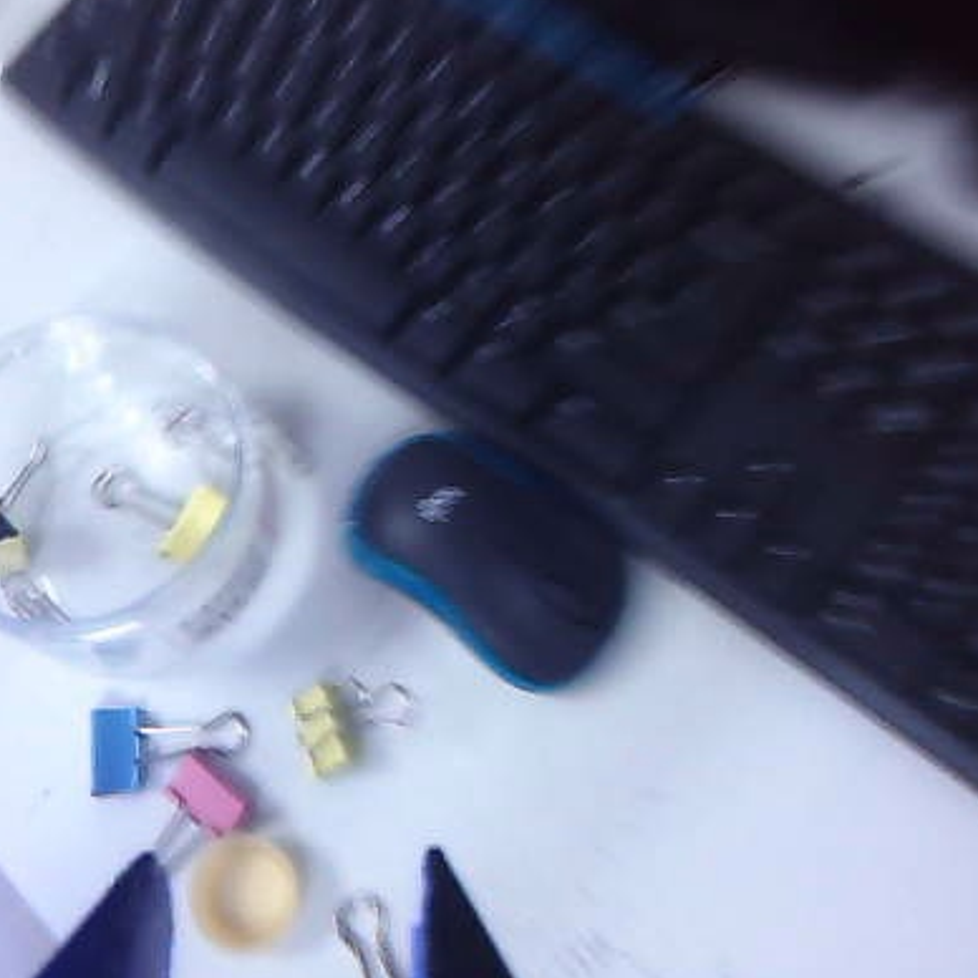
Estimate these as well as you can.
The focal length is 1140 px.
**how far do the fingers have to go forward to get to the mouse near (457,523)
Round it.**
roughly 22cm

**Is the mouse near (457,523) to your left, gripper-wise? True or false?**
false

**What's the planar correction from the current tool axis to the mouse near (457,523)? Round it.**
right 2cm, then down 13cm

